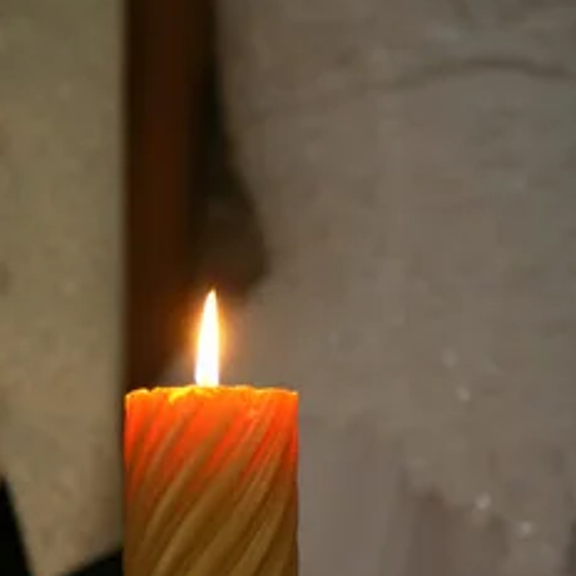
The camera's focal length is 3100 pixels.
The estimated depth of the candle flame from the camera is 1.16 meters.
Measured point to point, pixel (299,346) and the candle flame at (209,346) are 0.87 meters apart.
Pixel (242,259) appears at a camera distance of 2.17 meters.
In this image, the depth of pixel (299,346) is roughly 2.03 meters.
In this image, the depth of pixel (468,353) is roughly 2.00 meters.
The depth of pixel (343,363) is 2.01 meters.
